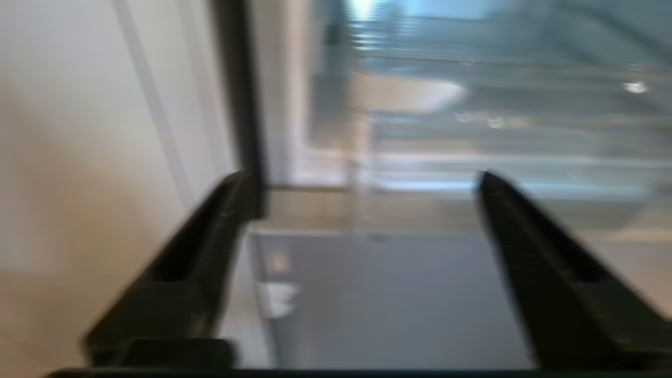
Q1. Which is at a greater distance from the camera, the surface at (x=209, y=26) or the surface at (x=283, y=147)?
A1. The surface at (x=283, y=147) is more distant.

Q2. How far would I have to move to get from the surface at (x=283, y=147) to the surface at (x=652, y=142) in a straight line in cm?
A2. 43.7 cm or so.

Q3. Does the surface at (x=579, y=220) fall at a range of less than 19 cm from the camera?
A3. no

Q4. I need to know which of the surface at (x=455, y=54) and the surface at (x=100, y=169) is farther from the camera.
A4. the surface at (x=100, y=169)

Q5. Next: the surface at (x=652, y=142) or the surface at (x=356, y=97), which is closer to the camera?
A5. The nearer one is the surface at (x=356, y=97).

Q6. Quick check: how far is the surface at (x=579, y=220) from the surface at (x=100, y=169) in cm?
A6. Straight line: 56.4 cm.

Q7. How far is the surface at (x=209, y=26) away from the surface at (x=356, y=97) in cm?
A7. roughly 14.8 cm

